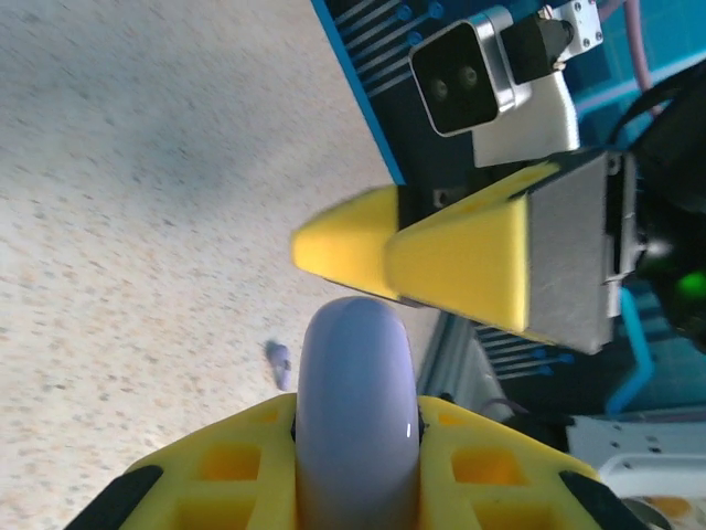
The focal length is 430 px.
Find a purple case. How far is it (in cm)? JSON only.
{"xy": [355, 420], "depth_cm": 6.4}
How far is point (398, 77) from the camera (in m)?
0.618
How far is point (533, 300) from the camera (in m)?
0.116
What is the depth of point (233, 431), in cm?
7.6
